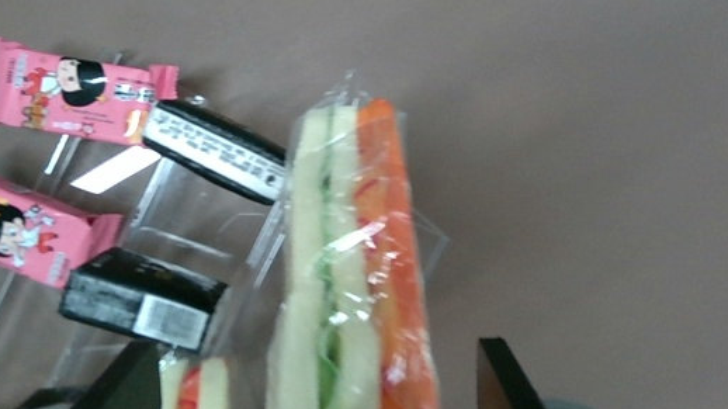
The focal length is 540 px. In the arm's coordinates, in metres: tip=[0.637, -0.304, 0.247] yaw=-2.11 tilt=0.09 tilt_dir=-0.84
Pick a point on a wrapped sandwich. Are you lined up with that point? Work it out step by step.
Wrapped sandwich: at (359, 297)
Going straight down, the gripper lands at: (328, 297)
Error right in the image: about 0.011 m
Error up in the image: about 0.001 m
Image right, in the arm's axes = (cos(yaw), sin(yaw)) = (cos(-2.11), sin(-2.11)) = (-0.513, -0.858)
Image up, in the arm's axes = (-sin(yaw), cos(yaw)) = (0.858, -0.513)
Move = error right * image right + error up * image up = 0.011 * (-0.513, -0.858) + 0.001 * (0.858, -0.513) = (-0.005, -0.010) m
Target = tip + move = (0.637, -0.304) + (-0.005, -0.010) = (0.632, -0.314) m
Distance to move = sqrt((-0.005)^2 + (-0.010)^2) = 0.011 m
Lined up (within 0.02 m)? 0.011 < 0.02, so yes
